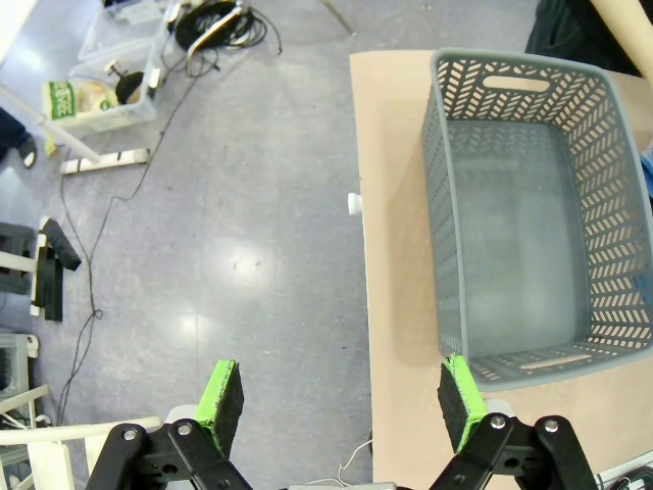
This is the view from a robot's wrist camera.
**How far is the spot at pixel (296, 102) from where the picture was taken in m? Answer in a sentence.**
I'd estimate 1.396 m.

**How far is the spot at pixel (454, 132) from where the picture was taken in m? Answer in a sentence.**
I'd estimate 0.416 m.

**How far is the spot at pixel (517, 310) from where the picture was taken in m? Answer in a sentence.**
I'd estimate 0.376 m.

